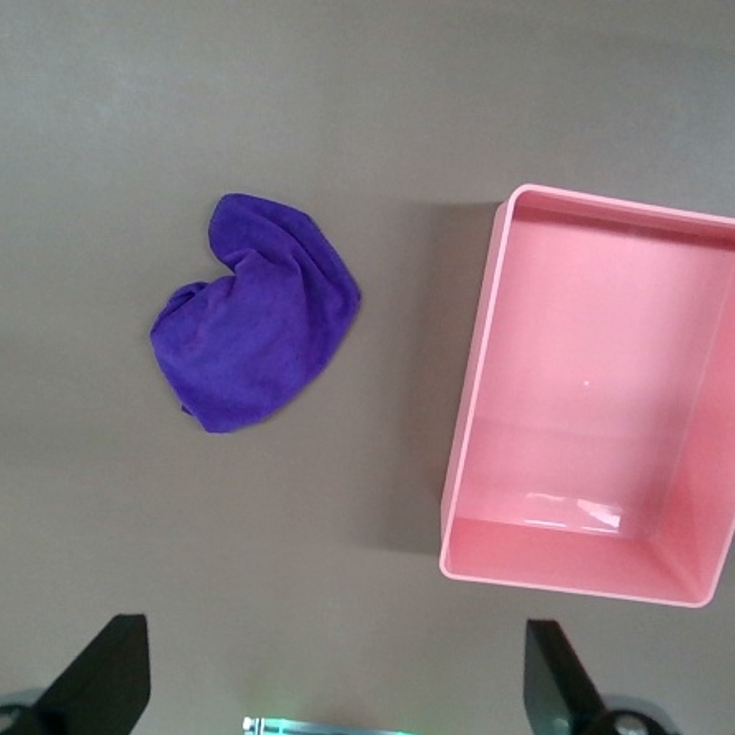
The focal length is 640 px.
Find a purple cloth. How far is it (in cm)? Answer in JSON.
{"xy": [240, 339], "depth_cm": 55.1}
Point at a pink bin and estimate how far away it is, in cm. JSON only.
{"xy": [636, 331], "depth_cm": 58.2}
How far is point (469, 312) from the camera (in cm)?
57.9
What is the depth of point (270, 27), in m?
0.513
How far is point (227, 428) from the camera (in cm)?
59.8
